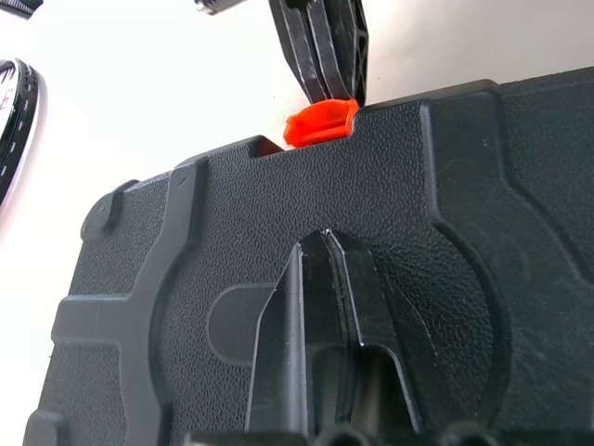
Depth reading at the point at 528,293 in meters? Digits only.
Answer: 0.081
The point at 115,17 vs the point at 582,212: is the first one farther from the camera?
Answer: Yes
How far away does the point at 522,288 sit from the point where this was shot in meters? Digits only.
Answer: 0.082
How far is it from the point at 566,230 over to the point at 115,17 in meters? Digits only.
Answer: 0.413
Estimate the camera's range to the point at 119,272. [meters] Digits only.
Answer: 0.151
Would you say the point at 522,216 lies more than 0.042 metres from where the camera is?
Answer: Yes
